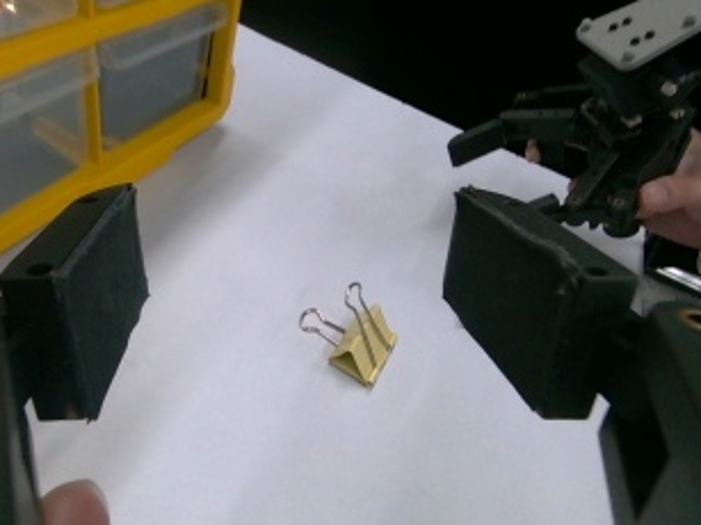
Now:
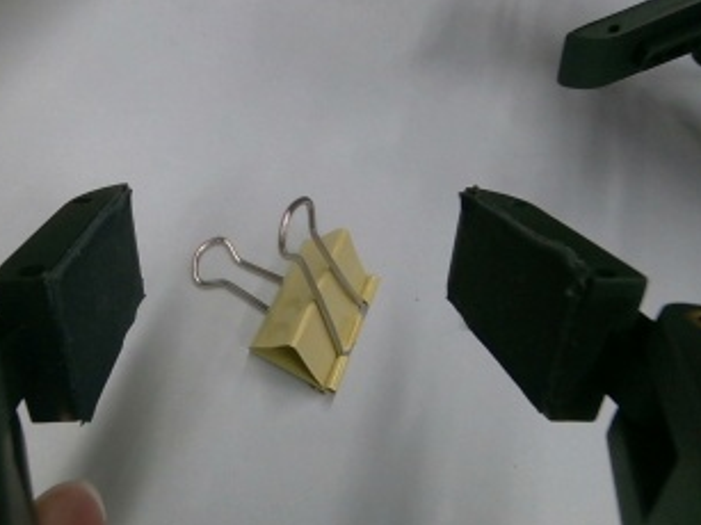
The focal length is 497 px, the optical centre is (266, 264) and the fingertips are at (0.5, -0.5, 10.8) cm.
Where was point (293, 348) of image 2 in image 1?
[350, 352]
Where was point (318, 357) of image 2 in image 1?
[363, 363]
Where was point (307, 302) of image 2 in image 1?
[357, 333]
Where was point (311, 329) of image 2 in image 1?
[360, 347]
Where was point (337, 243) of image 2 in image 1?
[374, 310]
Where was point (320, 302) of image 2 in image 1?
[365, 335]
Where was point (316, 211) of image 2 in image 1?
[363, 291]
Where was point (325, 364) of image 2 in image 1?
[367, 369]
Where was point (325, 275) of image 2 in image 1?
[367, 323]
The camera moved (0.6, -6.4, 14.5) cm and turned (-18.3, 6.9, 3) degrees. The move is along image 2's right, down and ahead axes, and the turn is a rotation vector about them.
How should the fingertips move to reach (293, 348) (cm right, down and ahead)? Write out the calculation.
Same point in image 1: (350, 352)
Lens distortion: small
Corrected for the turn = (350, 352) rotated by (18.3, -6.9, -3) degrees = (289, 189)
Disparity in y = 189 - 348 = -159 px
Pixels from centre = 189 - 264 = -75 px
Depth = (focal length × move down - pixels from centre × move ahead) / disparity = (497 × (-6.4) - (-75) × 14.5) / (-159) = (-3180.8 - (-1087.5)) / (-159) = -2093.3 / (-159) = 13.2 cm
Right of the camera = (x - centre x) × depth / focal length = (293 - 266) × 13.2 / 497 = 0.7 cm
Down from the camera = (y - centre y) × depth / focal length = (348 - 264) × 13.2 / 497 = 2.2 cm
From the fingertips = (right, down, depth) - fingertips = (0.7, 2.2, 13.2) - (0.5, -0.5, 10.8) = (0.2, 2.7, 2.4) cm
Is that point where the fingertips would close? no
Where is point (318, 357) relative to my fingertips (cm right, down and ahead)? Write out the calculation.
Same point in image 1: (363, 363)
Lens distortion: small
Corrected for the turn = (363, 363) rotated by (18.3, -6.9, -3) degrees = (302, 199)
Disparity in y = 199 - 357 = -158 px
Pixels from centre = 199 - 264 = -65 px
Depth = (focal length × move down - pixels from centre × move ahead) / disparity = (497 × (-6.4) - (-65) × 14.5) / (-158) = (-3180.8 - (-942.5)) / (-158) = -2238.3 / (-158) = 14.2 cm
Right of the camera = (x - centre x) × depth / focal length = (318 - 266) × 14.2 / 497 = 1.5 cm
Down from the camera = (y - centre y) × depth / focal length = (357 - 264) × 14.2 / 497 = 2.7 cm
From the fingertips = (right, down, depth) - fingertips = (1.5, 2.7, 14.2) - (0.5, -0.5, 10.8) = (1.0, 3.2, 3.4) cm
Is that point where the fingertips would close? no
